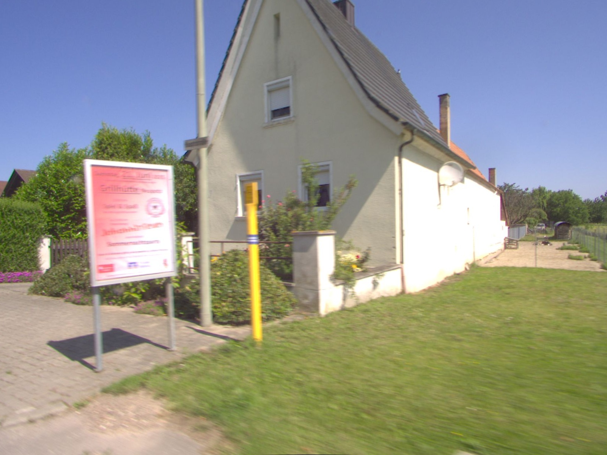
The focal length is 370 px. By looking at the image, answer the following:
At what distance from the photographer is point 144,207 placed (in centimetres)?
426

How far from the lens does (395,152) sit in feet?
32.1

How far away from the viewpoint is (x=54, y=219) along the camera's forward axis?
1443cm

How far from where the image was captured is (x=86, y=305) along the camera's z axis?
7.33 metres

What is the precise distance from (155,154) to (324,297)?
13750 mm

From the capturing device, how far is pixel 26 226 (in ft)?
39.7

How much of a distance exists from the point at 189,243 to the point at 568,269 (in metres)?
16.8

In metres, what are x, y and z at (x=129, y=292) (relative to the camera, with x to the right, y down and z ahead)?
(-3.30, 1.19, 7.09)

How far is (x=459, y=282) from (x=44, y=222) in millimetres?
14145

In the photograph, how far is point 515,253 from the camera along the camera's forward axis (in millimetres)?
28248

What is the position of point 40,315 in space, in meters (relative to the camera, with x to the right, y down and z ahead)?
(-4.64, 1.50, 6.58)

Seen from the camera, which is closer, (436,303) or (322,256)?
(322,256)

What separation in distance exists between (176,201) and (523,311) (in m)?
7.05

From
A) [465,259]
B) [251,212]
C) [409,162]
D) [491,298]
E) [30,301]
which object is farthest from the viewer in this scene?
[465,259]

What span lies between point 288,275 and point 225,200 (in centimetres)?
713

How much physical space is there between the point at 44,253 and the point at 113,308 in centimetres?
784

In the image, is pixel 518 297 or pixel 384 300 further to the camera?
pixel 518 297

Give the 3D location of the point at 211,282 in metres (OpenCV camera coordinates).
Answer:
(-1.49, 0.86, 6.09)

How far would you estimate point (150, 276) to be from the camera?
4.28 metres

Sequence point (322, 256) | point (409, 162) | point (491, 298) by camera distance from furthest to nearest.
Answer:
point (409, 162) > point (491, 298) > point (322, 256)

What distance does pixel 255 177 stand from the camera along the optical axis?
1251 cm

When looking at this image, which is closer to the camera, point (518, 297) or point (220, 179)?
point (518, 297)

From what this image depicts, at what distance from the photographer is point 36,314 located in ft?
21.9
